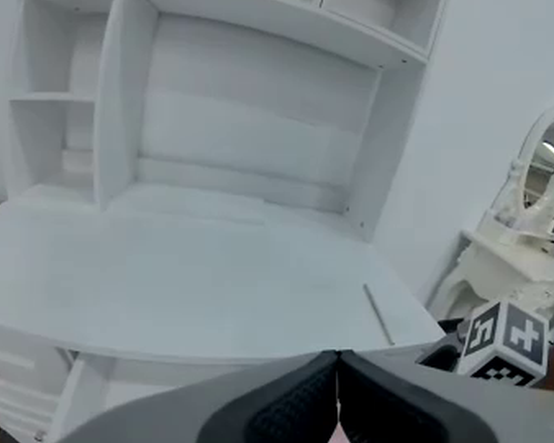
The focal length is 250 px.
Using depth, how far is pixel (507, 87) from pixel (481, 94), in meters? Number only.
0.188
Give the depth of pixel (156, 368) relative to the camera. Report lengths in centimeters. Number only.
37.6
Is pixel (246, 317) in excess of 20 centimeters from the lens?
Yes.
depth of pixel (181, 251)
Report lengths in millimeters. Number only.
477
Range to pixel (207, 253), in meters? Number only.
0.490
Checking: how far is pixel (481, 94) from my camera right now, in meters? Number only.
0.742
